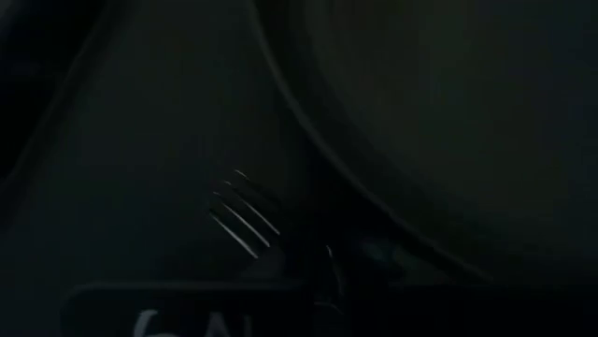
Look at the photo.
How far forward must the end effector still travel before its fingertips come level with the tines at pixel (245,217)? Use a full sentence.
The approach-axis offset between the TCP and the tines at pixel (245,217) is 0.3 inches.

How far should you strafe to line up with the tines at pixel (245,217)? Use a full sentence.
Centering the tool tip on the tines at pixel (245,217) calls for a sideways translation of 1.3 inches to the left.

